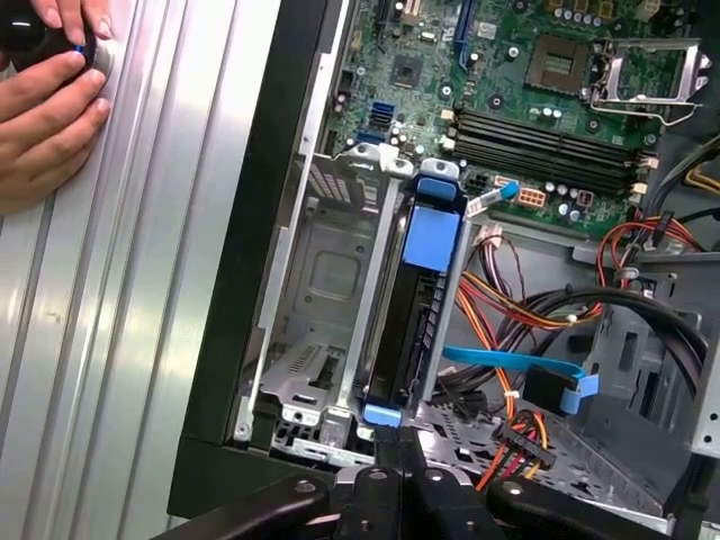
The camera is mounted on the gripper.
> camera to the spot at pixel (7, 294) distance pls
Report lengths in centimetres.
36.9 cm.
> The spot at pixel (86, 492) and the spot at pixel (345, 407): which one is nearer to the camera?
The spot at pixel (345, 407).
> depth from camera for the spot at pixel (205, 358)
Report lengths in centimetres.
18.7 cm.
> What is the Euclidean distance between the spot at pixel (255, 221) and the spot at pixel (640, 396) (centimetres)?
32.6 cm.
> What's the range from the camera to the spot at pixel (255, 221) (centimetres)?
18.6 cm.
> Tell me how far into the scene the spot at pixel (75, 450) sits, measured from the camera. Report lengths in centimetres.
37.1 cm.
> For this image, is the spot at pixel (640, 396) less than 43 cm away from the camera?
Yes.
